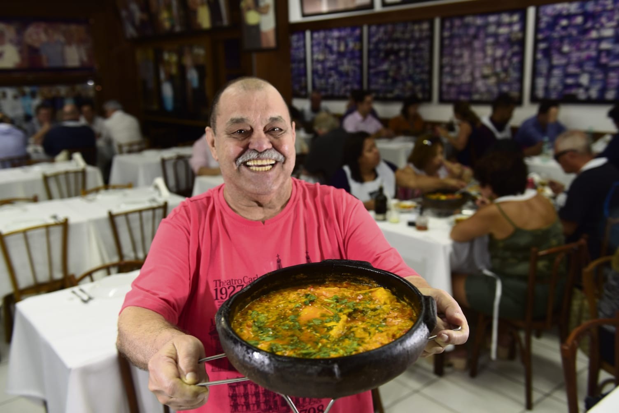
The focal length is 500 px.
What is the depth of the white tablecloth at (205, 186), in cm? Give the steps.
Opposite edges: (192, 191), (223, 179)
True size ≈ 34.3 cm
Apparent size = √((223 − 192)² + (191 − 179)²) = 33 px
Depth = focal length × true size / apparent size = 500 × 34.3 / 33 = 519.7 cm
